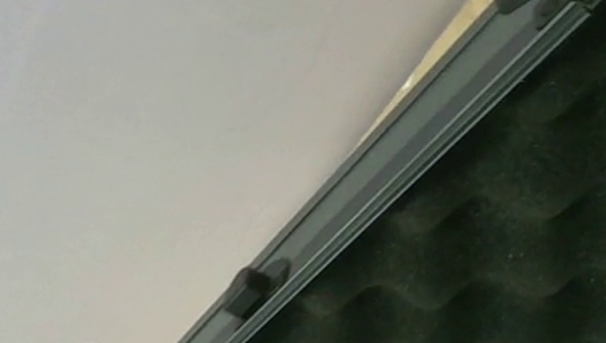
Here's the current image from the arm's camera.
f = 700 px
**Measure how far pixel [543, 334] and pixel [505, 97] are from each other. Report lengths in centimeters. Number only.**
9.8

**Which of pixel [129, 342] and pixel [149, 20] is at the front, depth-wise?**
pixel [149, 20]

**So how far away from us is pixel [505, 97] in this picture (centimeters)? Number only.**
17.2

